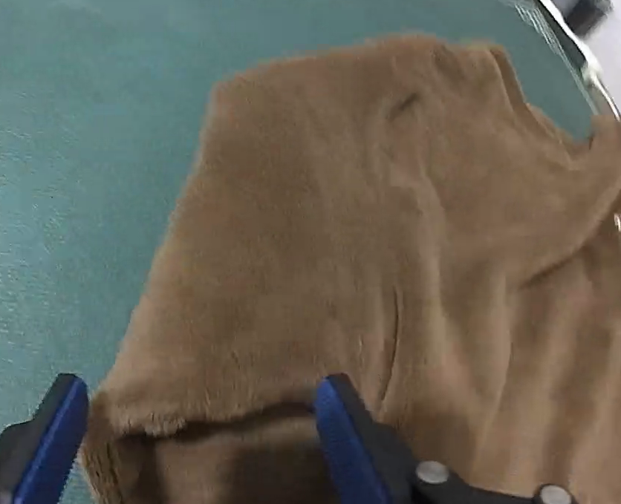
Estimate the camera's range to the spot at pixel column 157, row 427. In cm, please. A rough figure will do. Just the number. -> 12
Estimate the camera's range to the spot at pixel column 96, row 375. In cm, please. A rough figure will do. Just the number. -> 15
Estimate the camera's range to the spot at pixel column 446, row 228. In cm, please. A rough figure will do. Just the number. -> 22
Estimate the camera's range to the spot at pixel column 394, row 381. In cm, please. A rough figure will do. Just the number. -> 16
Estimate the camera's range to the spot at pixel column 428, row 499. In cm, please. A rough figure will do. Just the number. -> 7
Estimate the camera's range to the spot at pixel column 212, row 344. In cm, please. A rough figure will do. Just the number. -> 14
